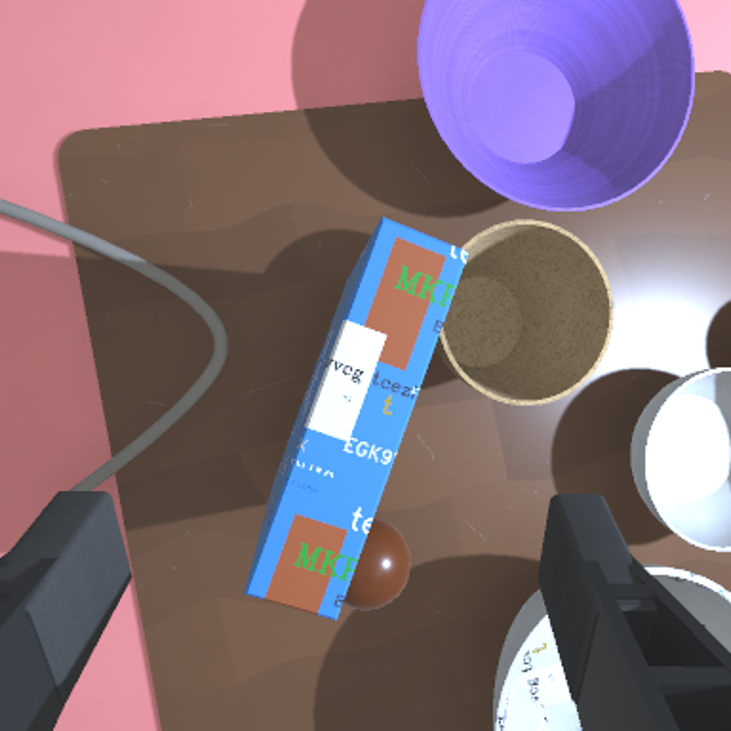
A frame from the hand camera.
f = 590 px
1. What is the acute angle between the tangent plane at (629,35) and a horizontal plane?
54 deg
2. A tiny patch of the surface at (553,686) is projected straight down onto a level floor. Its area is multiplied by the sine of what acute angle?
90 deg
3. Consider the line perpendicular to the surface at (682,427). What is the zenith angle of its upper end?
0 deg
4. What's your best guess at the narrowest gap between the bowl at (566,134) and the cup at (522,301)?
1.3 cm
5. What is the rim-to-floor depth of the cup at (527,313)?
6.6 cm
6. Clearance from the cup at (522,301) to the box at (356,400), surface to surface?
0.8 cm
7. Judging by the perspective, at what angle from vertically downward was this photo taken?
6 deg
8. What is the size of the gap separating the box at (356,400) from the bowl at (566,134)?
5.3 cm
